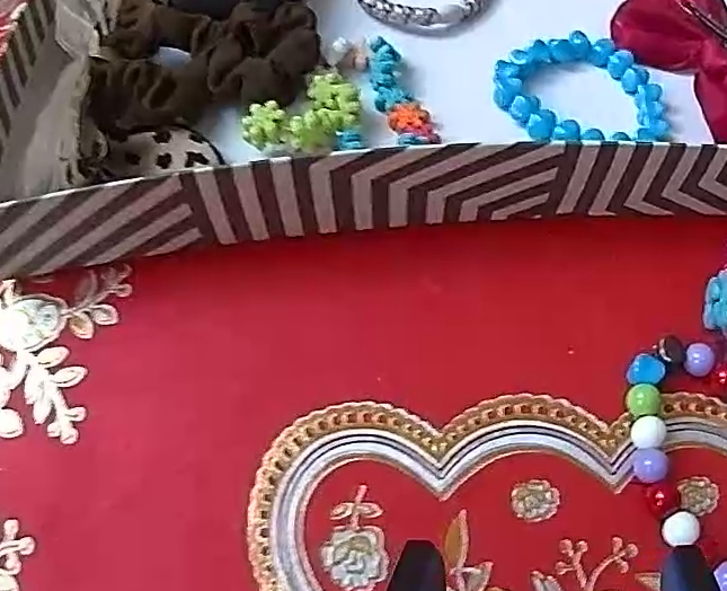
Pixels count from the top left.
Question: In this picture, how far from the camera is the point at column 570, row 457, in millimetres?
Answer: 171 millimetres

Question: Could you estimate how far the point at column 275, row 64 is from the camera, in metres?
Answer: 0.225 metres

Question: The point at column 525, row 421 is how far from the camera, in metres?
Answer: 0.177 metres

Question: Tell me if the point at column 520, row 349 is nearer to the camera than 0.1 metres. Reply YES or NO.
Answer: NO

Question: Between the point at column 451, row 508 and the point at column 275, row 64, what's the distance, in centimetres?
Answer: 15.2 centimetres

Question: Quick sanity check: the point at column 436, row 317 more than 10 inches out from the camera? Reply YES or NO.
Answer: NO

